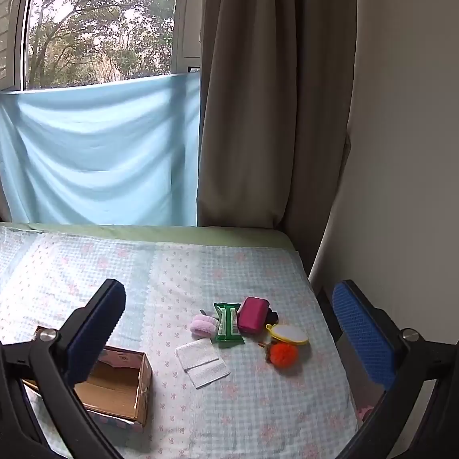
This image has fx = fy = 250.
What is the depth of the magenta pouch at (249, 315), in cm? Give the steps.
Real span: about 7.4 cm
Opposite edges: (238, 312), (265, 319)
Span in the image = sqrt((265 - 238)^2 + (319 - 312)^2) = 28 px
Depth = focal length * real span / span in the image = 250 * 7.4 / 28 = 66.1 cm
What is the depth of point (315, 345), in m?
0.577
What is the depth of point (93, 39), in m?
0.770
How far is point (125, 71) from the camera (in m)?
0.876
